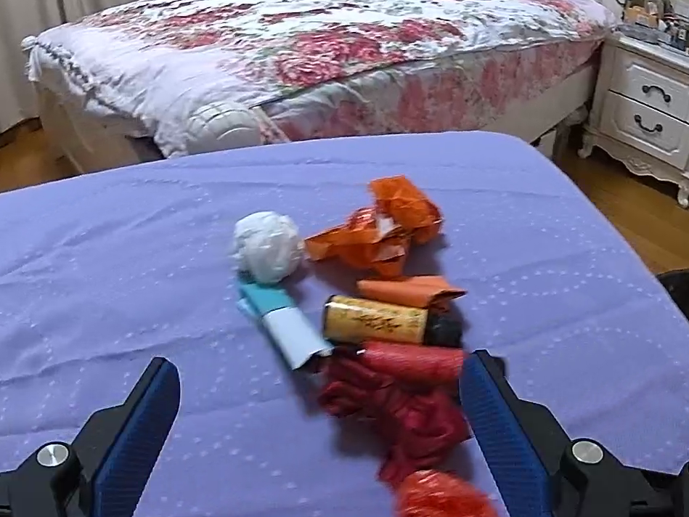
Once the picture is rotated 180 degrees, which would have the larger top-origin y pixel value, the white nightstand seen at column 654, row 102 or the white paper ball seen at column 269, row 247?
The white nightstand.

If the white nightstand seen at column 654, row 102 drifted to the left in the image and the yellow roll seen at column 378, row 320 didn't move, would the two get closer horizontally?
Yes.

With a depth crop keeping only points farther than some threshold, which of the teal-and-white packet seen at column 280, row 324 or the white nightstand seen at column 654, row 102 could be kept while the other is removed?
The white nightstand.

If the arm must grab whichever item is horizontally nearer the left edge of the image, which does it take, the white nightstand seen at column 654, row 102 or the white paper ball seen at column 269, row 247?
The white paper ball.

Suppose a straight sweep across the picture passes the white paper ball seen at column 269, row 247 and then the red roll seen at column 414, row 364. Does it end on the left or right side?
Right.

Were the two exactly the same model, which would appear tinier in this gripper's view, the red roll seen at column 414, row 364 or the white nightstand seen at column 654, row 102?
The white nightstand.

